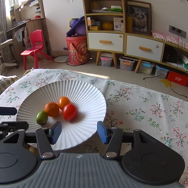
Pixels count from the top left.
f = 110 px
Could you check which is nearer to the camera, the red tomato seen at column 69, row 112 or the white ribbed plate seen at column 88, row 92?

The red tomato

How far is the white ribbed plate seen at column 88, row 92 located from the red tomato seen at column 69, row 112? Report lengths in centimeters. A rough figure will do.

8 centimeters

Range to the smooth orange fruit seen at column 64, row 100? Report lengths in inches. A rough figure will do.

10 inches

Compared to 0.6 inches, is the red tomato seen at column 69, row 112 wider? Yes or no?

Yes

